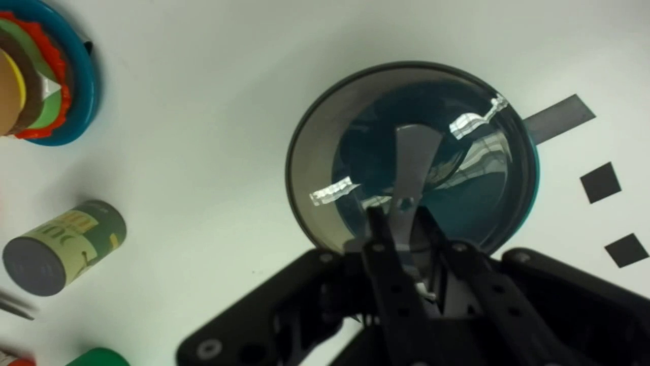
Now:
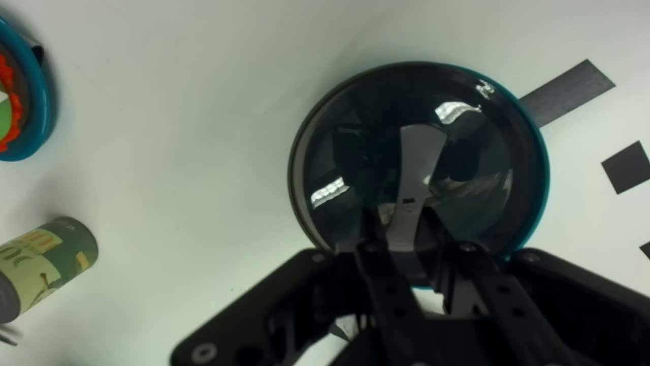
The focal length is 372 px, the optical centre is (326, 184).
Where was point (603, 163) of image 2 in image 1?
[581, 178]
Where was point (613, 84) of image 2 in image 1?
[594, 115]
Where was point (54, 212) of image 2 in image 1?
[85, 195]
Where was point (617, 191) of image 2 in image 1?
[591, 201]
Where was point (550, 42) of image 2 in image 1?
[548, 77]
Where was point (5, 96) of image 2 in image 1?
[58, 87]
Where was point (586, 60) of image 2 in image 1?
[574, 94]
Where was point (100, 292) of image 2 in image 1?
[124, 271]
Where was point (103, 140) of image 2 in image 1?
[143, 131]
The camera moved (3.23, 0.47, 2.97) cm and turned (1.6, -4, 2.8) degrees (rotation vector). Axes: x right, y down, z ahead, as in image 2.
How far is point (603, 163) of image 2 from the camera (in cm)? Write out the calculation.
Match in image 1: (581, 178)
Lens distortion: small
Corrected for the turn = (581, 178) rotated by (-1.6, 4, -2.8) degrees = (621, 175)
Parallax in x = 621 - 603 = 18 px
Pixels from centre = 621 - 326 = 295 px
Depth = (focal length · move right - pixels from centre · move ahead) / parallax = (372 · 3.23 - 295 · 2.97) / 18 = (1201.56 - 876.15) / 18 = 325.41 / 18 = 18.1 cm
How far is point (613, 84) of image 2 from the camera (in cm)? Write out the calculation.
Match in image 1: (594, 115)
Lens distortion: small
Corrected for the turn = (594, 115) rotated by (-1.6, 4, -2.8) degrees = (630, 108)
Parallax in y = 108 - 84 = 24 px
Pixels from centre = 108 - 184 = -76 px
Depth = (focal length · move down - pixels from centre · move ahead) / parallax = (372 · 0.47 - (-76) · 2.97) / 24 = (174.84 - (-225.72)) / 24 = 400.56 / 24 = 16.7 cm
